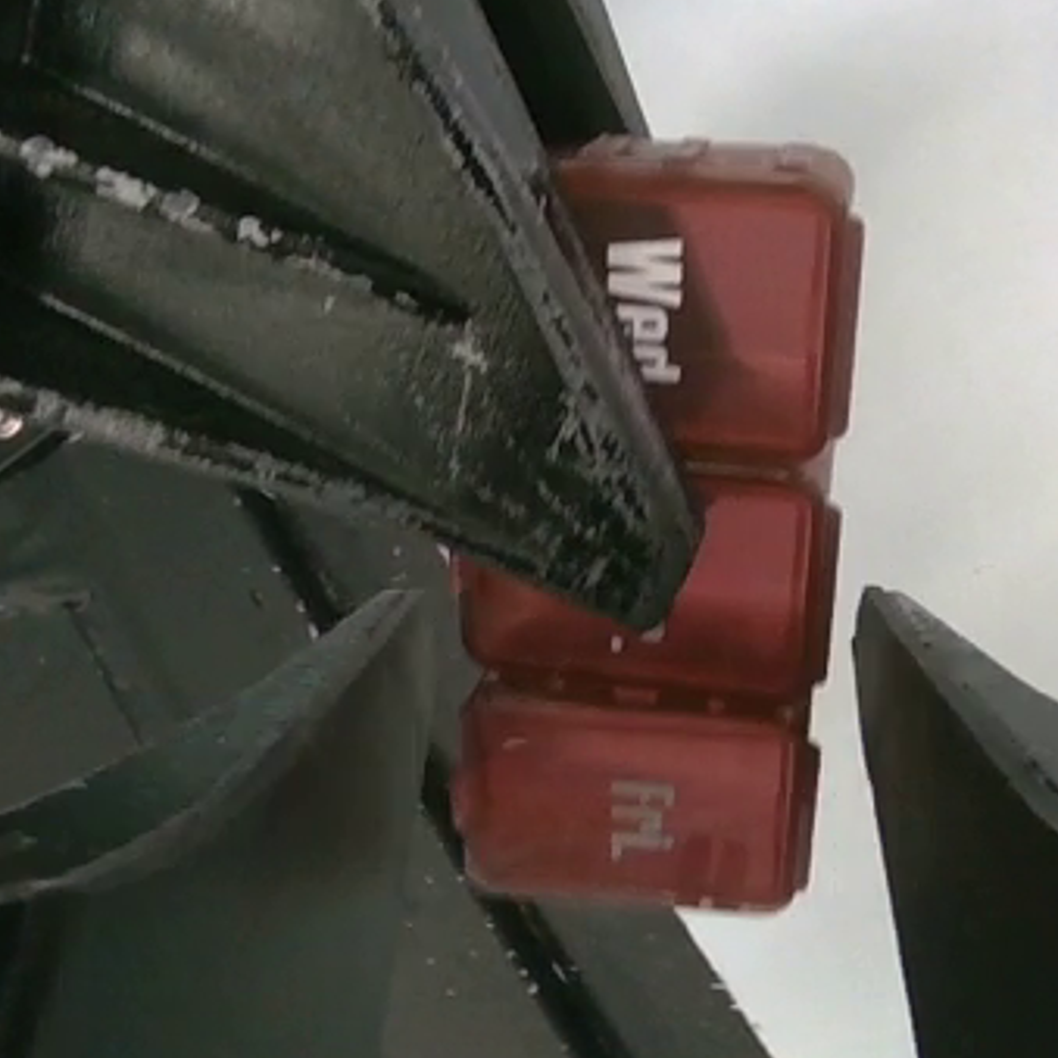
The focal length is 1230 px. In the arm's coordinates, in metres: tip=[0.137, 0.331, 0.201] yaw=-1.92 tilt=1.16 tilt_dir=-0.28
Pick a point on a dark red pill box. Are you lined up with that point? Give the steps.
Dark red pill box: pixel (744, 638)
Where the gripper would land if it went straight down: (640, 614)
Gap right in the image ≈ 0.015 m
Gap up in the image ≈ -0.006 m
Image right, in the arm's axes = (cos(yaw), sin(yaw)) = (cos(-1.92), sin(-1.92)) = (-0.342, -0.940)
Image up, in the arm's axes = (-sin(yaw), cos(yaw)) = (0.940, -0.342)
Move = gap right × image right + gap up × image up = 0.015 × (-0.342, -0.940) + (-0.006) × (0.940, -0.342) = (-0.011, -0.012) m
Target = tip + move = (0.137, 0.331) + (-0.011, -0.012) = (0.126, 0.319) m
Length of the move = √((-0.011)² + (-0.012)²) = 0.016 m
Lined up (within 0.02 m)? 0.016 < 0.02, so yes
